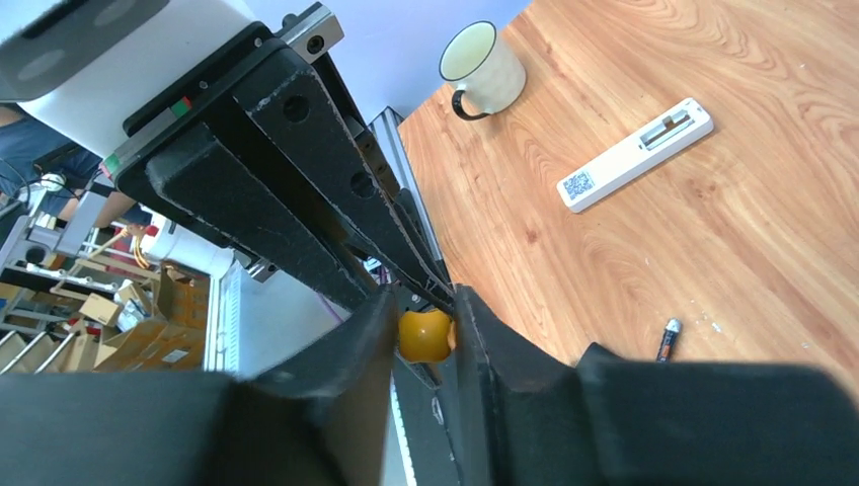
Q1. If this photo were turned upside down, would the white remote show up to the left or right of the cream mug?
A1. Left

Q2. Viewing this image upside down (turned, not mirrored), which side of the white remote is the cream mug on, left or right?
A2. Right

